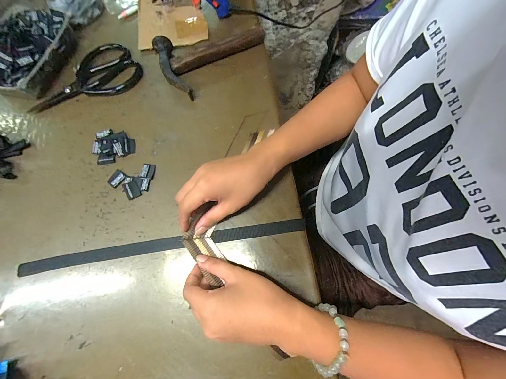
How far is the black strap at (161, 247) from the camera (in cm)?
28.6
